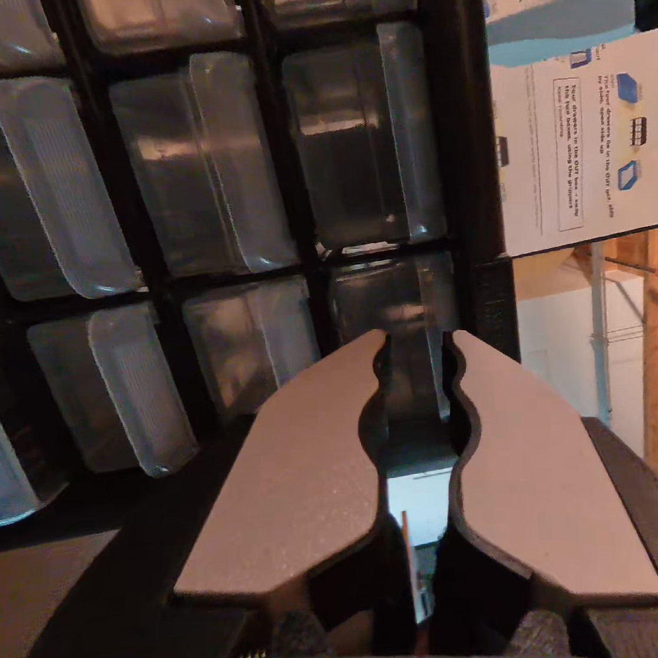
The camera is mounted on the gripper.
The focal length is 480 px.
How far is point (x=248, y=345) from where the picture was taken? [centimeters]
15.8 centimeters
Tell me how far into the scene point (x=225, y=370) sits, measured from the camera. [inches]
6.3 inches
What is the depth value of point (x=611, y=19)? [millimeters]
137 millimeters
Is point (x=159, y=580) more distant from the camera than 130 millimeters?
No
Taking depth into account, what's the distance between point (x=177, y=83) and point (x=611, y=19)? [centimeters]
12.6 centimeters
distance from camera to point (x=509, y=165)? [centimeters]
40.7 centimeters
